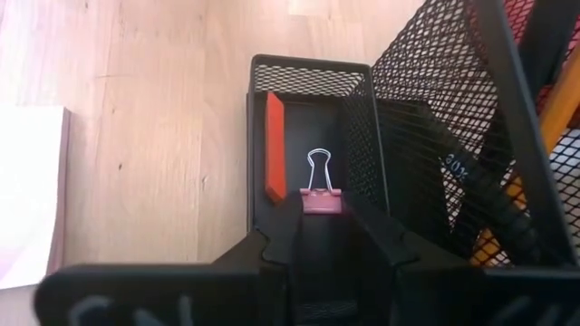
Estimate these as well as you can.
[request] From this vantage point, how far off is the spot at pixel column 375, row 25?
[reply] Approx. 17.9 cm
[request] In three-dimensional space, how far apart are the spot at pixel column 375, row 25 and the spot at pixel column 269, row 158?
[reply] Approx. 11.8 cm
[request] ok so the spot at pixel column 332, row 58 and the spot at pixel column 269, row 158, which one is further away from the camera in this shot
[reply] The spot at pixel column 332, row 58
[request] Where along the depth axis is the spot at pixel column 535, row 129, counting from the camera?
[reply] Approx. 6.2 cm
[request] Report the depth value at the spot at pixel column 326, row 203.
[reply] Approx. 10.1 cm
[request] I need to know if the spot at pixel column 66, row 231 is closer than 6.4 cm to the camera.
[reply] No
[request] How far is the spot at pixel column 99, row 89 from where the picture was taken?
[reply] Approx. 13.7 cm
